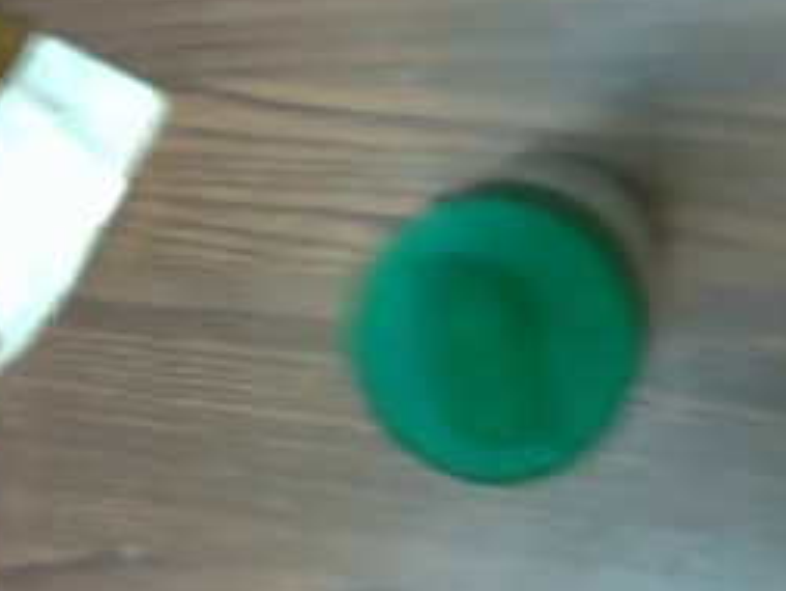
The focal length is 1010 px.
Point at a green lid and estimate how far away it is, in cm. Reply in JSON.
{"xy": [498, 309], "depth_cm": 21.6}
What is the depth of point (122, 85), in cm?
31.0
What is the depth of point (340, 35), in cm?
29.6
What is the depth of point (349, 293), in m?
0.31
